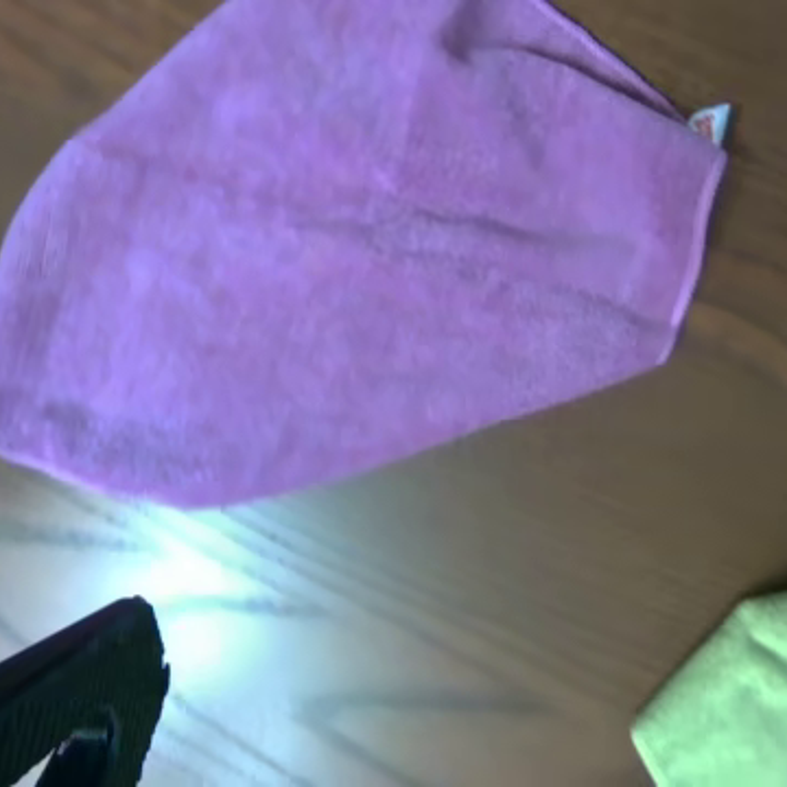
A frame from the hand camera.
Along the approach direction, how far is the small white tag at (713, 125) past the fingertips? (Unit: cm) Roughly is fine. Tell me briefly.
Still 26 cm.
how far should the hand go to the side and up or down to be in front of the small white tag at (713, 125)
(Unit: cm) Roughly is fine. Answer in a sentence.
Jog 9 cm to the right and 5 cm up.
